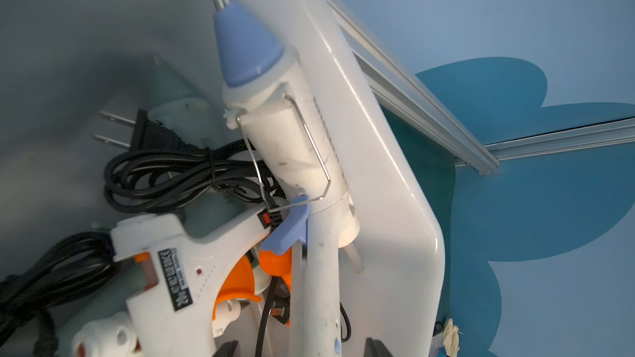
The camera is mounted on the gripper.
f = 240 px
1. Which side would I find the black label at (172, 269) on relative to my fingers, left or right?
Left
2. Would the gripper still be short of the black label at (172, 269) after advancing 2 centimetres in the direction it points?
Yes
